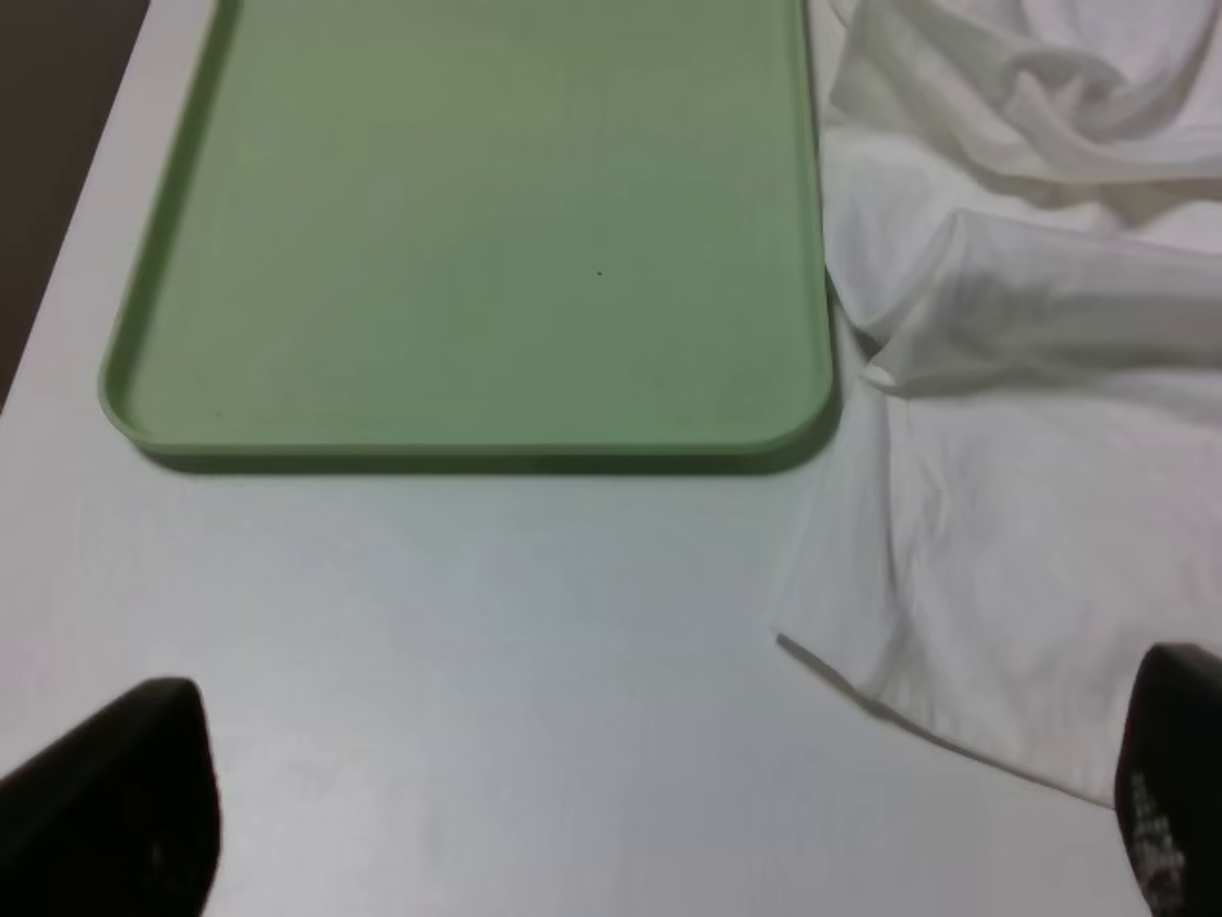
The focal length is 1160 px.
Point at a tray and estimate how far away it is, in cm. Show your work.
Pixel: (478, 230)
Edges: (146, 235), (821, 235)
Apparent span = 821 - 146 = 675 px
Physical span ≈ 26.6 cm
Depth = focal length * physical span / apparent span = 1160 * 26.6 / 675 = 45.7 cm
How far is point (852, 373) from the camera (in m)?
0.42
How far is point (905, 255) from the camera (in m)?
0.45
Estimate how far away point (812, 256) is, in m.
0.45
